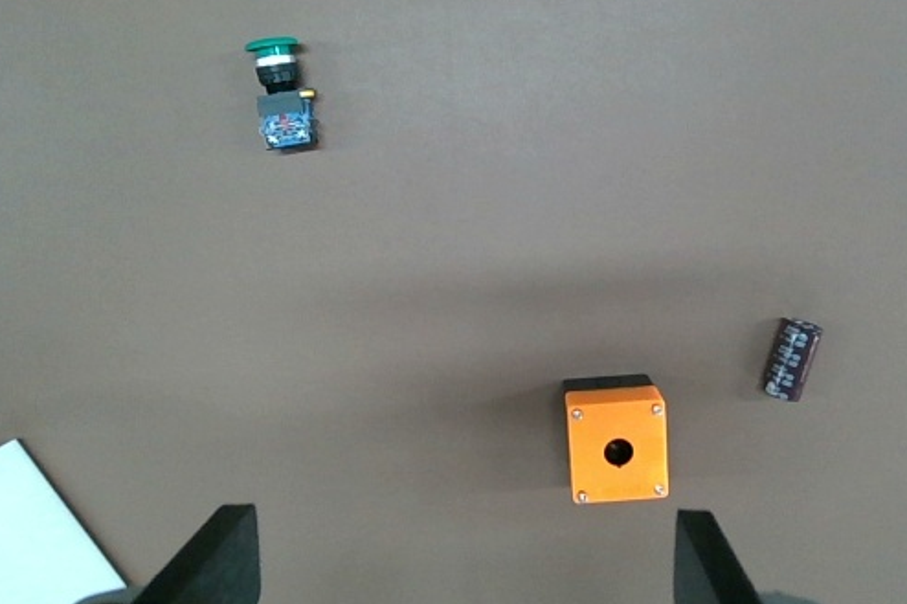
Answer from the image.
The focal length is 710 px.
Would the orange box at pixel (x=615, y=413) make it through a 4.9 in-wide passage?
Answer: yes
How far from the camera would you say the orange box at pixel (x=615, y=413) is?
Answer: about 52.1 cm
